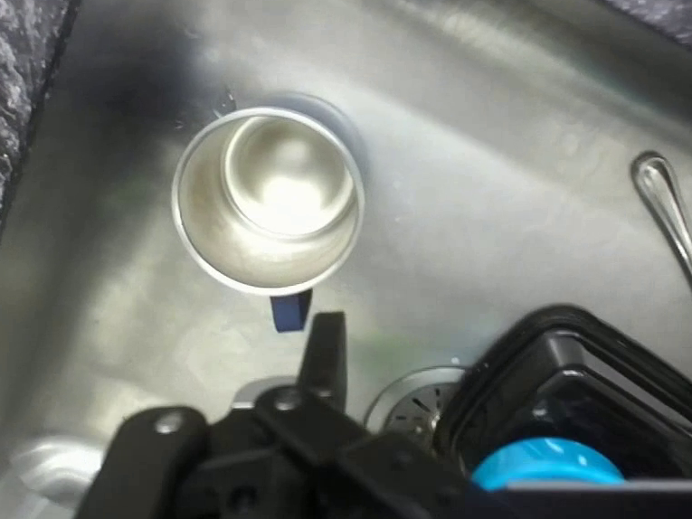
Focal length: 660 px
From the lens, the metal-handled utensil at (675,210) is about 0.383 metres away.
A string stretched from the steel sink at (461,227) to the spot at (339,84) would measure 0.111 metres.
For the steel sink at (461,227) versus the spot at (323,467), the deeper object is the steel sink at (461,227).
From where the picture was taken, the spot at (504,37) is about 0.362 metres away.
Measured in 3D, the distance from the metal-handled utensil at (675,210) to the black container at (566,322) is 0.094 metres.
The z-distance from the camera to the black container at (566,322) is 0.401 metres.
